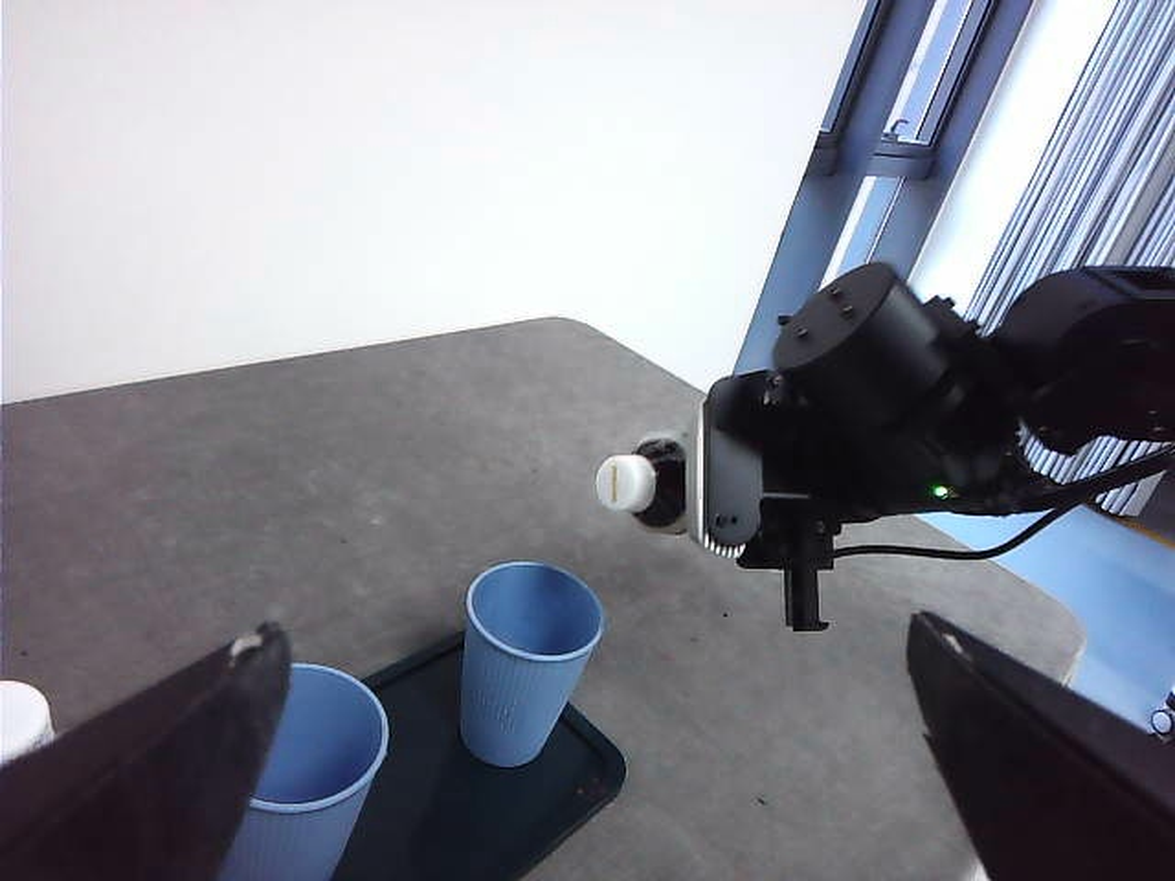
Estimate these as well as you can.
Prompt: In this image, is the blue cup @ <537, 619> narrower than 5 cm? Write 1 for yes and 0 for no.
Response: 0

